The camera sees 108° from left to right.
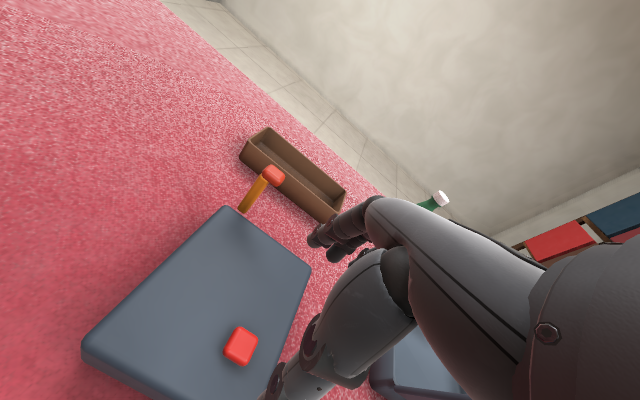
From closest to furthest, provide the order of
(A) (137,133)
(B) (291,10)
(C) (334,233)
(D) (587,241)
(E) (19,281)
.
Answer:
(C) (334,233) → (E) (19,281) → (A) (137,133) → (D) (587,241) → (B) (291,10)

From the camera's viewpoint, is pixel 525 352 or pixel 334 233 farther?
pixel 334 233

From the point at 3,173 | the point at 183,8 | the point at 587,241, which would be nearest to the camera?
the point at 3,173

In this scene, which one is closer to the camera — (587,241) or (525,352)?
(525,352)

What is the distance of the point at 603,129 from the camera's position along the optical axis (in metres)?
2.649

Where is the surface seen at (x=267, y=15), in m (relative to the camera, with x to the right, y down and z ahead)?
(-0.650, -2.285, 2.915)

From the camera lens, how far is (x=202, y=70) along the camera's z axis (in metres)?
0.547

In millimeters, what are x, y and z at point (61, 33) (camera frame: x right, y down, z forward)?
(-411, -265, 374)

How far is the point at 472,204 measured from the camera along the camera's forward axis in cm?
353.9

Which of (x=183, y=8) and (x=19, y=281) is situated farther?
(x=183, y=8)

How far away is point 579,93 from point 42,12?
3988 millimetres

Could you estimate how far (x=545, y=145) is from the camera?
2880mm

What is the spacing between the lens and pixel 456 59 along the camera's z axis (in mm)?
2658

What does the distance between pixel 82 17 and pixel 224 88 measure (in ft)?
0.816

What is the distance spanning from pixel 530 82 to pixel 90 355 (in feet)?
12.302

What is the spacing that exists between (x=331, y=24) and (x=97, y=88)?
313.3 cm

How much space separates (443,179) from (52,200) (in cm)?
383.6

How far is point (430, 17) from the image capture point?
2.524 metres

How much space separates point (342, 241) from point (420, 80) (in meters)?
3.295

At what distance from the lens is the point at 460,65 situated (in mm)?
2678

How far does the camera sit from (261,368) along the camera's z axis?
219 mm

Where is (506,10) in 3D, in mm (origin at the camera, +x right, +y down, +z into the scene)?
(1859, -1889, 2346)

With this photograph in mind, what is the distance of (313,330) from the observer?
10.1 cm
